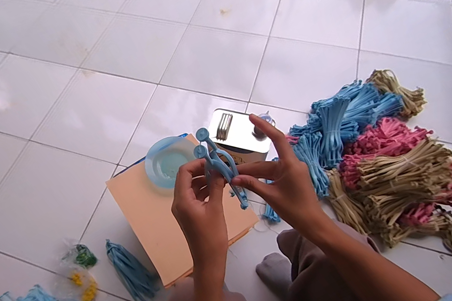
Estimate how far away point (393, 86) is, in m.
0.82
